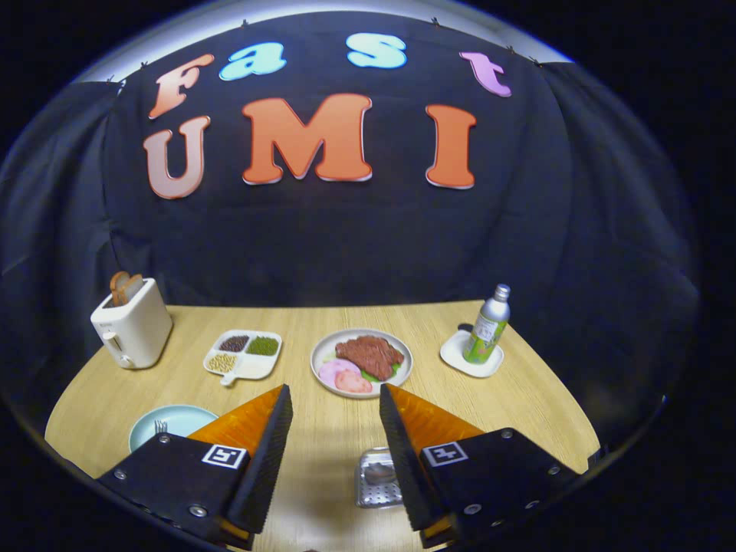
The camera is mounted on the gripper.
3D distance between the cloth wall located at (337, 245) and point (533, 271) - 68.9cm
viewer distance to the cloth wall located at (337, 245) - 71.1cm
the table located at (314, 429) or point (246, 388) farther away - point (246, 388)
